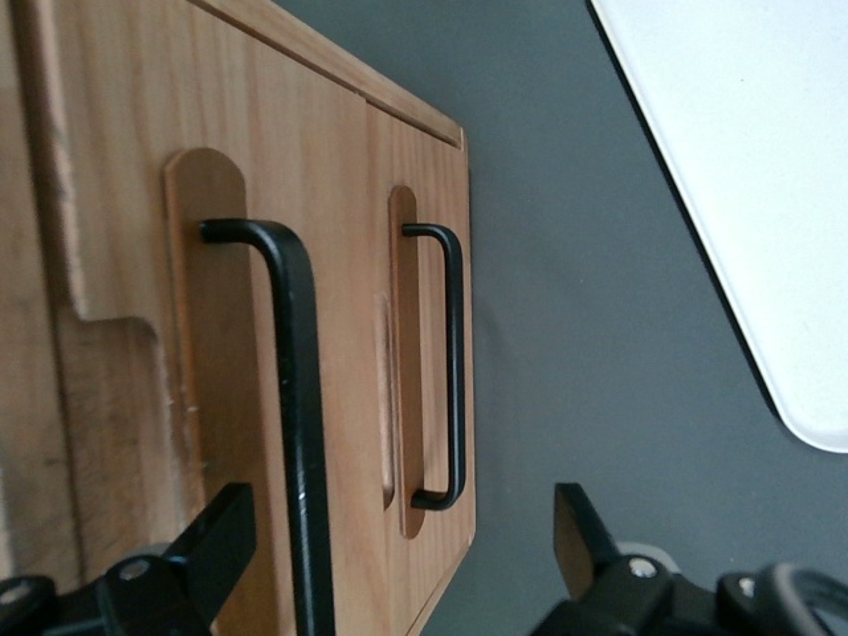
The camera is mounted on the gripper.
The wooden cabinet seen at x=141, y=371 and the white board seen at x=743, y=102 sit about 37.2 centimeters from each other.
